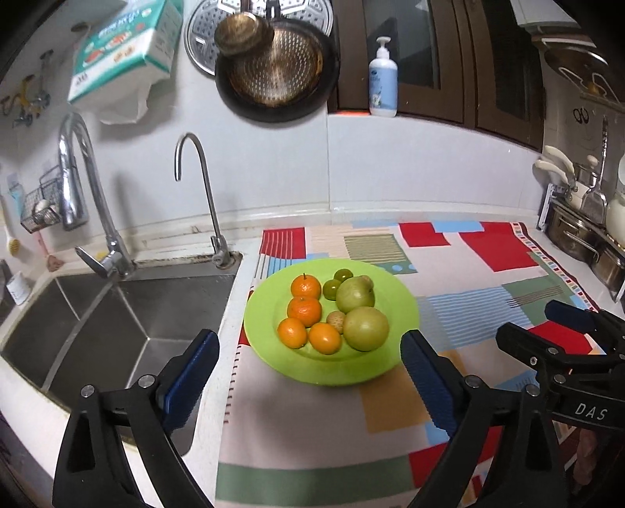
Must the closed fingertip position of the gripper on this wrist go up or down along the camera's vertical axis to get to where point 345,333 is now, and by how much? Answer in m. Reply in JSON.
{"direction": "down", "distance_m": 0.036}

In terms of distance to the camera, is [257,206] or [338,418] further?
[257,206]

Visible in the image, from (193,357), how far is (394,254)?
405 mm

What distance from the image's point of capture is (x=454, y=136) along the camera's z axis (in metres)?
0.41

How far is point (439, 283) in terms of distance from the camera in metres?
0.35

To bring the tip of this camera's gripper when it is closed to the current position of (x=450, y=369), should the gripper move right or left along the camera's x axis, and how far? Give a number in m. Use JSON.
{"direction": "right", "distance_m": 0.052}

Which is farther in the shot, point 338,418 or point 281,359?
point 281,359

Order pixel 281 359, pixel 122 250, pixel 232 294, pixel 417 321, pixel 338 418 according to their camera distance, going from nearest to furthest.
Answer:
pixel 338 418 → pixel 281 359 → pixel 417 321 → pixel 232 294 → pixel 122 250

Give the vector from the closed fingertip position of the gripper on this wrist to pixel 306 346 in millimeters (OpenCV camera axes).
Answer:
(-3, 57, 133)

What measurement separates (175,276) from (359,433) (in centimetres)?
43.3

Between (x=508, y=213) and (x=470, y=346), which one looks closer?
(x=470, y=346)

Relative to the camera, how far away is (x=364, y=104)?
437mm

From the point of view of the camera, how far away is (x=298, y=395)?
0.21m

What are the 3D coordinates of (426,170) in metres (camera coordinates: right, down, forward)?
(0.262, -0.213, 0.462)

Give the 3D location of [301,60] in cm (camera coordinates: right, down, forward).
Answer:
(-1.4, -34.8, 29.8)

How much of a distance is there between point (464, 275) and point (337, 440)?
0.34m

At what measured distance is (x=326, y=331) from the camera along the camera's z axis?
0.811 ft

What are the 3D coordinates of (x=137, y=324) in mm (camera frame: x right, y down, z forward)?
(-446, 153, 491)

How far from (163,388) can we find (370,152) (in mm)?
499

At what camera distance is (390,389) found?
0.21 m

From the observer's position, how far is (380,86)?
36.8 cm

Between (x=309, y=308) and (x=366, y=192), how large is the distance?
32.4cm

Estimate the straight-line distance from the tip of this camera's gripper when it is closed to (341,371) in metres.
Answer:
0.12

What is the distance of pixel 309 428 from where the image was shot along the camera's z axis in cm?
18.4

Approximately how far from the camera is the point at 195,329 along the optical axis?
1.677ft

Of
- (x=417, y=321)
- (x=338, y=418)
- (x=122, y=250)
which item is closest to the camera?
(x=338, y=418)

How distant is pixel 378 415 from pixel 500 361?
0.18 metres
